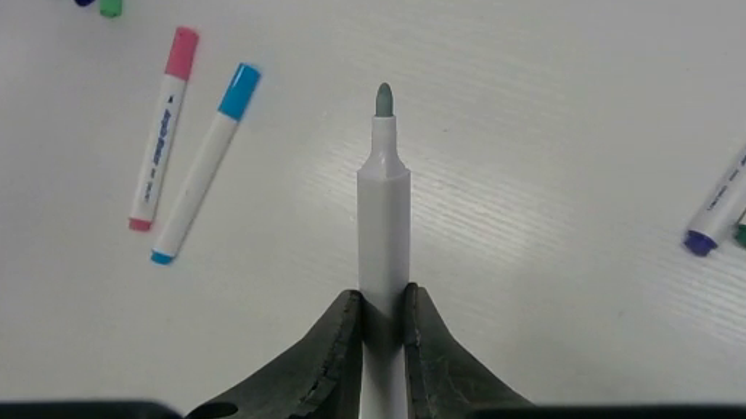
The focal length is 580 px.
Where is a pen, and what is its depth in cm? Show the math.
Pixel: (383, 180)
Edges: (360, 288), (404, 288)
Apparent span = 404 − 360 = 44 px
True span ≈ 1.0 cm
Depth = focal length × true span / apparent span = 580 × 1.0 / 44 = 13.2 cm
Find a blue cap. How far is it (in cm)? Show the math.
Pixel: (235, 100)
Edges: (228, 116), (252, 67)
Apparent span = √((252 − 228)² + (116 − 67)²) = 55 px
True span ≈ 3.0 cm
Depth = focal length × true span / apparent span = 580 × 3.0 / 55 = 31.6 cm
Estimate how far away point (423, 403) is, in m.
0.078
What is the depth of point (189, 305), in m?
0.315
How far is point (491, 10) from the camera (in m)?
0.279
